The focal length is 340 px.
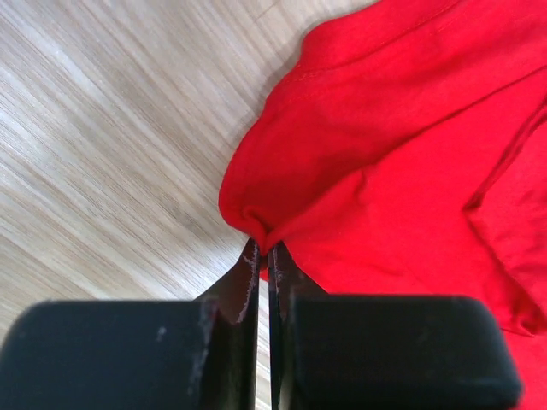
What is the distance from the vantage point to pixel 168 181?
145 millimetres

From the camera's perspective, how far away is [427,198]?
0.582 feet

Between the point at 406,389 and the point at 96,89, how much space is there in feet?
0.459

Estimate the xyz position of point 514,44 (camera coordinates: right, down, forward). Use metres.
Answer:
(0.117, -0.079, 0.161)

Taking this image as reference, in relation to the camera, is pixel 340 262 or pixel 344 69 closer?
pixel 344 69

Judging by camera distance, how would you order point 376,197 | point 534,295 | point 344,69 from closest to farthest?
point 344,69
point 376,197
point 534,295

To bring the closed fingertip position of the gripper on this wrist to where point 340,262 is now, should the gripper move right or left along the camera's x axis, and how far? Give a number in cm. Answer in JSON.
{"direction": "right", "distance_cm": 3.8}

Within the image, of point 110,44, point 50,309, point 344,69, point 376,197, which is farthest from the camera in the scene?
point 376,197

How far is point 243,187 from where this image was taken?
15.3cm

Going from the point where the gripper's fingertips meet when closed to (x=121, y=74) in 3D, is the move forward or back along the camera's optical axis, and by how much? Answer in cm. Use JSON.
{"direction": "back", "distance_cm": 2.1}

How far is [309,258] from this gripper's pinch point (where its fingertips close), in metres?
0.029

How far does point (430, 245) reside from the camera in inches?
7.40

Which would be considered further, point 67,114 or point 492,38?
point 492,38

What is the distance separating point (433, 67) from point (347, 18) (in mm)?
49

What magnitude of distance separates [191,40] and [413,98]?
102 mm

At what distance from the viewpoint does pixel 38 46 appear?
118mm

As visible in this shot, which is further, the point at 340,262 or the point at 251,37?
the point at 340,262

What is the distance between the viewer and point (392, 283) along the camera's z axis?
0.188 m

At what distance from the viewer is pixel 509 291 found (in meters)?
0.211

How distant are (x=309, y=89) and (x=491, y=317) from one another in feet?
0.420

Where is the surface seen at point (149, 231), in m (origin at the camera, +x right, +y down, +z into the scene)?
(-0.055, 0.011, 0.148)

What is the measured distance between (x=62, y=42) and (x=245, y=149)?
0.255ft

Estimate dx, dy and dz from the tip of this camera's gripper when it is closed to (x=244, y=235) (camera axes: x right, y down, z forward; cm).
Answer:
(-1.1, -0.5, 1.3)

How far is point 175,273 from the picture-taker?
15.7 cm

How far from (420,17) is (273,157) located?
0.092 metres

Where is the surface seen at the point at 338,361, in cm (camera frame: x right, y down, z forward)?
(0.6, 1.4, 3.1)

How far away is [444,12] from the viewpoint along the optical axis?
0.151 m
